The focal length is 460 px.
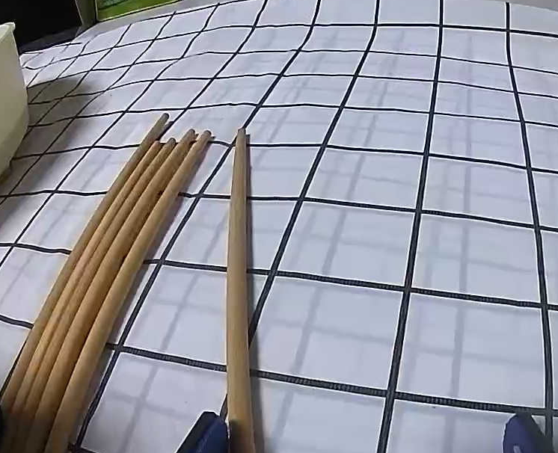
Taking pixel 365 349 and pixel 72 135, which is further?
pixel 72 135

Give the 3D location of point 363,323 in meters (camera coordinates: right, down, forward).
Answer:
(0.026, 0.030, 0.140)

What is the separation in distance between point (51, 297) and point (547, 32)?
330 mm

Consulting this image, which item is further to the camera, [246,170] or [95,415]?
[246,170]

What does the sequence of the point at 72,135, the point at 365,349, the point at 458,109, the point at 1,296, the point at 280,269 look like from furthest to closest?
1. the point at 72,135
2. the point at 458,109
3. the point at 1,296
4. the point at 280,269
5. the point at 365,349

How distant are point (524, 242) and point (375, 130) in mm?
95

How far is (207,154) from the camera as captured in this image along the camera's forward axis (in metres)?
0.226

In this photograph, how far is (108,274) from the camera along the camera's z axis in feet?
0.571

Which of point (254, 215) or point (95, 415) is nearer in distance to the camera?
point (95, 415)

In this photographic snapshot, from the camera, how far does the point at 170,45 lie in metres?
0.354

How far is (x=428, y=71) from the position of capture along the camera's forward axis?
261 mm

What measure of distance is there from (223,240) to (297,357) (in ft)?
0.204

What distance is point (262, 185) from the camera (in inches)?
7.86

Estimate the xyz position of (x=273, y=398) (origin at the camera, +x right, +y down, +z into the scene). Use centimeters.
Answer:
(-0.3, 4.9, 12.7)

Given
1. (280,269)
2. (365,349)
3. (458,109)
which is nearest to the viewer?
(365,349)

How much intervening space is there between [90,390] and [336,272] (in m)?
0.095

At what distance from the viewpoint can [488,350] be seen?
124 mm

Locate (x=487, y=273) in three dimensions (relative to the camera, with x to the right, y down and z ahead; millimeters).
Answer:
(71, 15, 145)

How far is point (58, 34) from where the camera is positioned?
0.528m

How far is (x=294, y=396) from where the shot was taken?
0.413 ft

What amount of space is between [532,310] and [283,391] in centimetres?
8.4

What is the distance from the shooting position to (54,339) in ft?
0.511

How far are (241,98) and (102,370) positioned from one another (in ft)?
0.573
